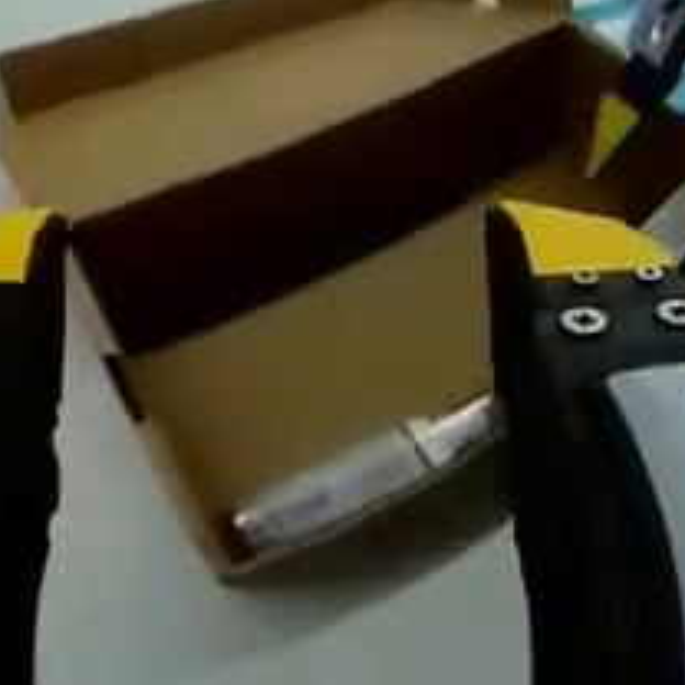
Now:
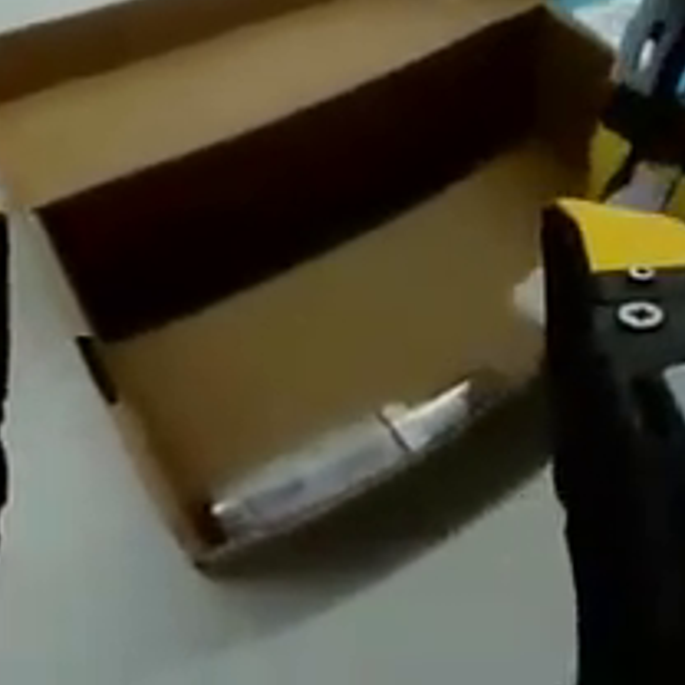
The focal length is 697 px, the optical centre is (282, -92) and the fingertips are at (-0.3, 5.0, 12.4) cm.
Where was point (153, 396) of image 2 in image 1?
[179, 412]
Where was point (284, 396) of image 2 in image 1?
[309, 411]
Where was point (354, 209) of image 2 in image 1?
[377, 224]
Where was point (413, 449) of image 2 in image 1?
[435, 464]
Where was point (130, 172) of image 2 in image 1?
[155, 191]
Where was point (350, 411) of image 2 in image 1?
[375, 424]
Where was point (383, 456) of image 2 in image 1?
[406, 470]
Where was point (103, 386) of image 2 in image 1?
[130, 405]
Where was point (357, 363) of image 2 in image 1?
[382, 377]
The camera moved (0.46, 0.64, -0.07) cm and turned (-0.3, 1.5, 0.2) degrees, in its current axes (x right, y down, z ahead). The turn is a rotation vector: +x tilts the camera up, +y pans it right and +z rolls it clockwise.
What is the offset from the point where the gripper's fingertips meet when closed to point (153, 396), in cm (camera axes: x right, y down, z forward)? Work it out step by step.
In image 1: (179, 412)
Lens distortion: too large to triangulate
Depth: about 24.8 cm
Right of the camera: about -5.7 cm
Down from the camera: about 21.5 cm
From the fingertips = (right, down, depth) - fingertips = (-5.7, 21.5, 24.8) - (-0.3, 5.0, 12.4) = (-5.4, 16.5, 12.4) cm
Between the fingers? no
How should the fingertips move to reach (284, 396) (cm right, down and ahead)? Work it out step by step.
In image 1: (309, 411)
Lens distortion: too large to triangulate
Depth: about 25.2 cm
Right of the camera: about 0.1 cm
Down from the camera: about 21.5 cm
From the fingertips = (right, down, depth) - fingertips = (0.1, 21.5, 25.2) - (-0.3, 5.0, 12.4) = (0.4, 16.5, 12.8) cm
Between the fingers? no
